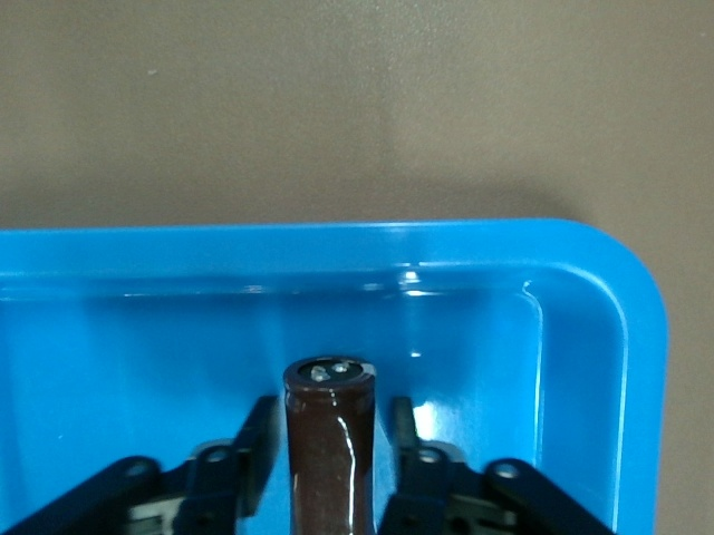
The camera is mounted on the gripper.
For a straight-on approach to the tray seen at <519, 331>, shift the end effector 66 mm to the right and 42 mm up.
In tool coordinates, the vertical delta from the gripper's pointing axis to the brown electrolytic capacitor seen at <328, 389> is 33 mm up.
